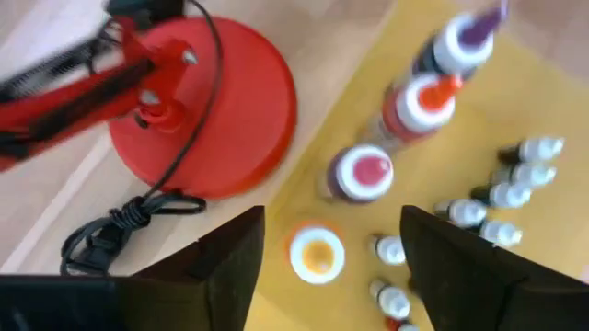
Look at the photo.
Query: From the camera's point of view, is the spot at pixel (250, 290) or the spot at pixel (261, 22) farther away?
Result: spot at pixel (261, 22)
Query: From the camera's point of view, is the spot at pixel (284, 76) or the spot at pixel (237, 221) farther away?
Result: spot at pixel (284, 76)
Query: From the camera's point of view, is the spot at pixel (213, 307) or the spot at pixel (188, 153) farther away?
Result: spot at pixel (188, 153)
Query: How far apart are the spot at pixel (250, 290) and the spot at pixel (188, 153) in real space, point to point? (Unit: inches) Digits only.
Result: 5.8
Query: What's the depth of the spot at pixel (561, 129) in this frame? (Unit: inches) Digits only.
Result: 10.4
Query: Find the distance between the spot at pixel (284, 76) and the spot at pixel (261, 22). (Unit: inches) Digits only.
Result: 2.7
